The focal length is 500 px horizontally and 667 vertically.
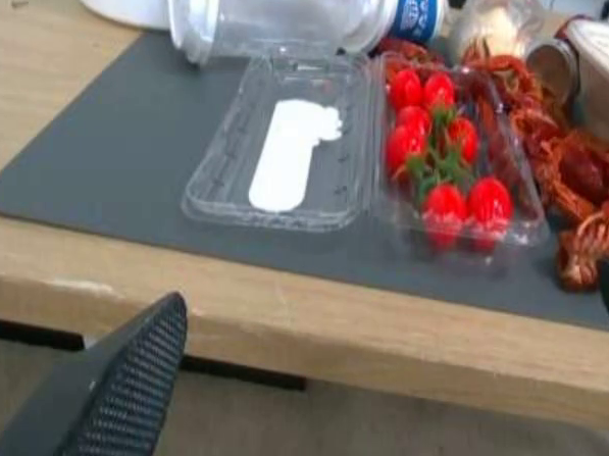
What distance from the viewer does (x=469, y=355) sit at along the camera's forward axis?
23.0 cm

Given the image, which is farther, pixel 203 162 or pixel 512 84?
pixel 512 84

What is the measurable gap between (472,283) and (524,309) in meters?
0.029

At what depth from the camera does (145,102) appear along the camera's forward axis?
1.237 feet

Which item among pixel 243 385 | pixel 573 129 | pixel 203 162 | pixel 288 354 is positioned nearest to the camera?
pixel 288 354

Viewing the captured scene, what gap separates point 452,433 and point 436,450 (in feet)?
0.202

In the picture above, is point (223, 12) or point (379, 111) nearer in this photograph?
point (379, 111)

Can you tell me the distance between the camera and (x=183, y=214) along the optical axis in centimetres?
28.5

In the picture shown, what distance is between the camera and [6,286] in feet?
0.790

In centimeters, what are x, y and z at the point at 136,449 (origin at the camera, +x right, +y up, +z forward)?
(-3.2, -3.2, 9.8)

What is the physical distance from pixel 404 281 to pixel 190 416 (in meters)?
0.933

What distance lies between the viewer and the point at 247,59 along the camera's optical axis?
0.453 metres

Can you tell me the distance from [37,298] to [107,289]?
1.31 inches

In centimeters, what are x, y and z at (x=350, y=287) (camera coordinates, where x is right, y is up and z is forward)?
(2.5, -2.3, 25.6)

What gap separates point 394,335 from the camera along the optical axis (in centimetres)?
23.6

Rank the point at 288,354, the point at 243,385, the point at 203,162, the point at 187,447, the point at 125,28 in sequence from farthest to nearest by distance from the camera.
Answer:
the point at 243,385 > the point at 187,447 > the point at 125,28 > the point at 203,162 > the point at 288,354

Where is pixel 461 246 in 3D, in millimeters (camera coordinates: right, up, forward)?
(89, -8, 270)

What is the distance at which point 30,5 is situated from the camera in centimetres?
49.3

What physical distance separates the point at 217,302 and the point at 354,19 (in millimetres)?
300

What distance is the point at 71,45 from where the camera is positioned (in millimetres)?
440

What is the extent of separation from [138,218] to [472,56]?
33.0 centimetres

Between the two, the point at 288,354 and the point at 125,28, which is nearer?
the point at 288,354

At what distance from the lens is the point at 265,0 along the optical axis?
416 millimetres
